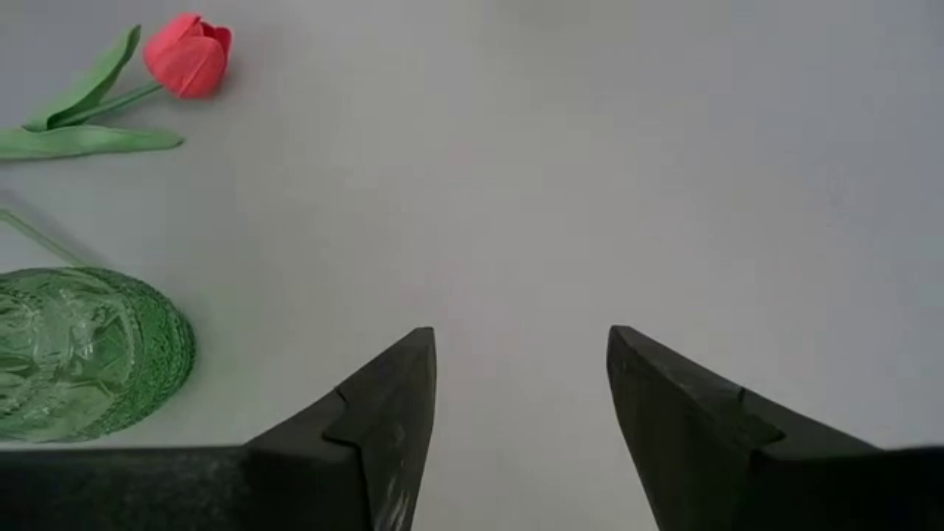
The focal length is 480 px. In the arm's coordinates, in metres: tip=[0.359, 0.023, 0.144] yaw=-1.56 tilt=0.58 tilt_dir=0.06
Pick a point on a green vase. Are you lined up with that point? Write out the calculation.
Green vase: at (81, 345)
Going straight down, the gripper lands at: (507, 364)
Error right in the picture ≈ -0.160 m
Error up in the picture ≈ 0.004 m
Picture right, in the arm's axes = (cos(yaw), sin(yaw)) = (cos(-1.56), sin(-1.56)) = (0.011, -1.000)
Picture up, in the arm's axes = (-sin(yaw), cos(yaw)) = (1.000, 0.011)
Move = error right · picture right + error up · picture up = -0.160 · (0.011, -1.000) + 0.004 · (1.000, 0.011) = (0.002, 0.160) m
Goal = tip + move = (0.359, 0.023) + (0.002, 0.160) = (0.361, 0.183) m
Length of the move = √(0.002² + 0.160²) = 0.160 m
Lined up (within 0.02 m)? 0.160 ≥ 0.02, so no
